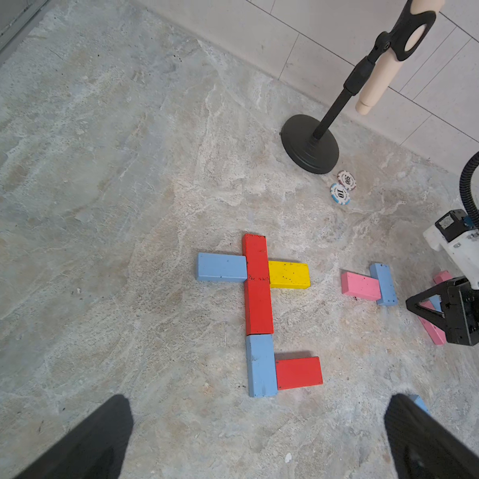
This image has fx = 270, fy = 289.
the pink block at 359,286 distance (gripper tips) (mm):
328
tool tip to the light blue block at 261,361 (mm):
210
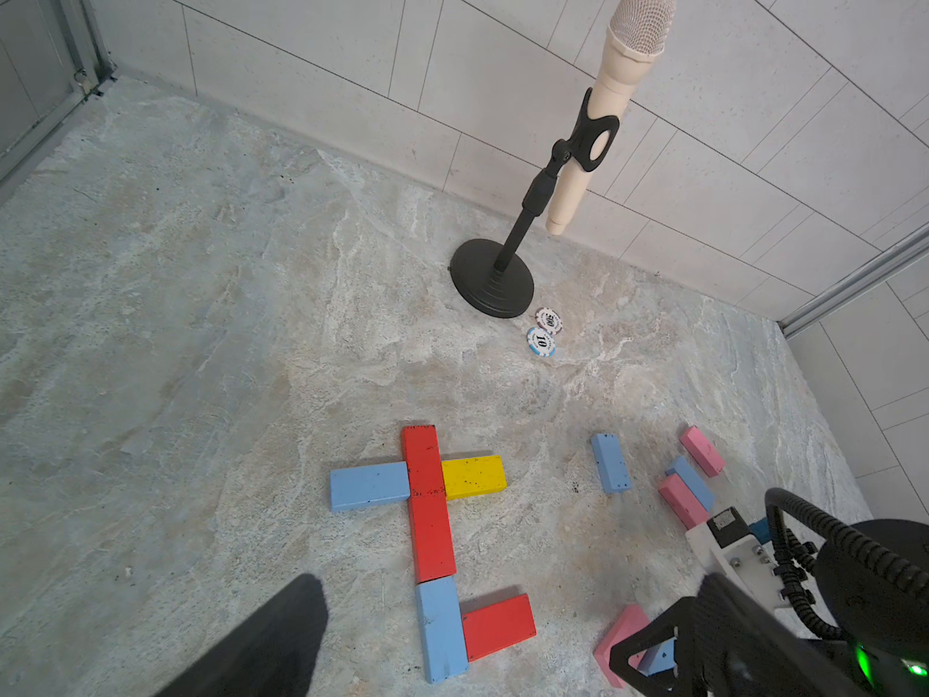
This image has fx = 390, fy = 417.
the light blue block at 607,446 distance (gripper tips) (mm):
364
tool tip to the red block at 499,625 (mm):
254
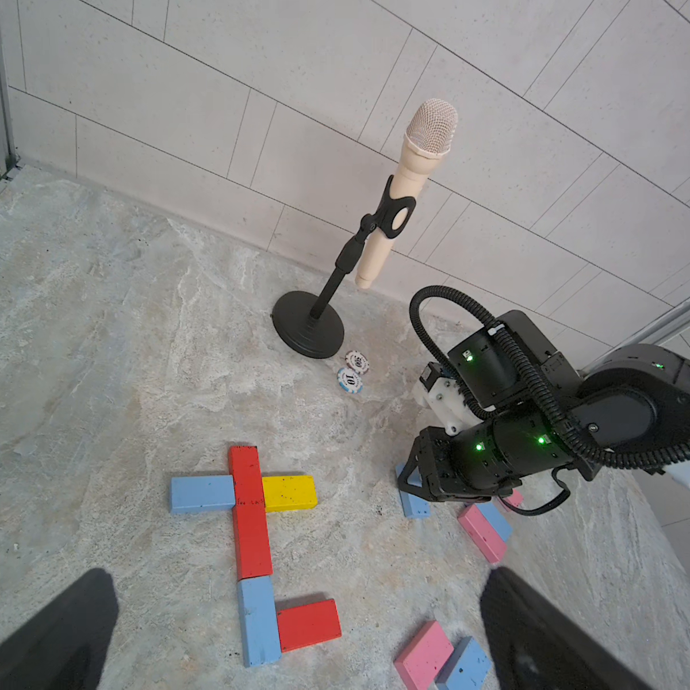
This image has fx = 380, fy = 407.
the pink block at 429,650 distance (gripper tips) (mm):
369
tool tip to the light blue block at 467,667 (mm):
403
